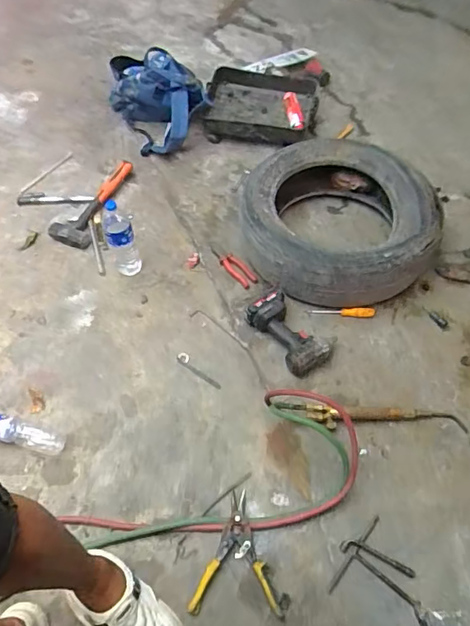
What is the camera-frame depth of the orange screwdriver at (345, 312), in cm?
131.4
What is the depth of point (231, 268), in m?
1.415
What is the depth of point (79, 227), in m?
1.540
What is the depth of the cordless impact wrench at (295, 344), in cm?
123.8
